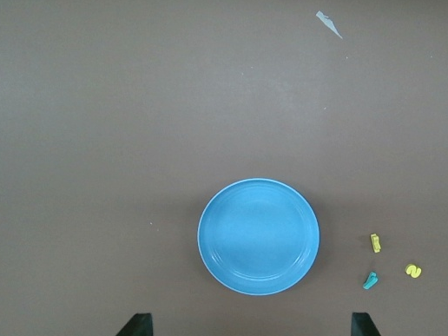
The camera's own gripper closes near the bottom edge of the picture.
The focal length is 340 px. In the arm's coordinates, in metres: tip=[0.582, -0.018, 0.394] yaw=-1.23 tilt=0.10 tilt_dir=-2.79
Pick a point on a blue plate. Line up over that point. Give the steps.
Blue plate: pixel (259, 233)
Where the gripper would land: (267, 186)
Error right in the picture: about -0.017 m
Error up in the picture: about -0.080 m
Picture right, in the arm's axes = (cos(yaw), sin(yaw)) = (cos(-1.23), sin(-1.23)) = (0.334, -0.942)
Picture up, in the arm's axes = (-sin(yaw), cos(yaw)) = (0.942, 0.334)
Move = error right * picture right + error up * picture up = -0.017 * (0.334, -0.942) + (-0.080) * (0.942, 0.334) = (-0.081, -0.011) m
Goal = tip + move = (0.582, -0.018) + (-0.081, -0.011) = (0.501, -0.029) m
Length of the move = sqrt((-0.081)^2 + (-0.011)^2) = 0.082 m
Lined up to begin with (within 0.02 m)? 0.082 >= 0.02, so no
